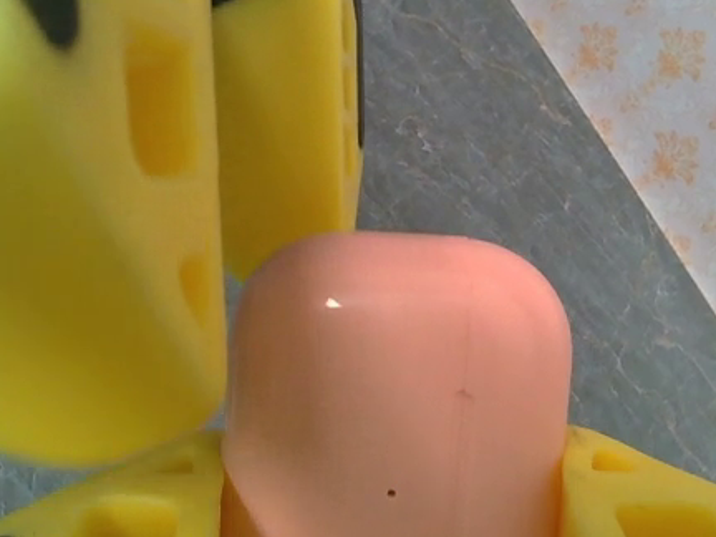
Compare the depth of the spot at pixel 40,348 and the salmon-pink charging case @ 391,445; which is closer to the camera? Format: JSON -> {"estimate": "spot at pixel 40,348"}
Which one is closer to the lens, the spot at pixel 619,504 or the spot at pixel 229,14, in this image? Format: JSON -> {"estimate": "spot at pixel 619,504"}
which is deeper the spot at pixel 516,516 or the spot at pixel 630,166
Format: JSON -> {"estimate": "spot at pixel 630,166"}
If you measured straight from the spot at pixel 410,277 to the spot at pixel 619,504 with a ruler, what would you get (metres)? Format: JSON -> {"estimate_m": 0.034}
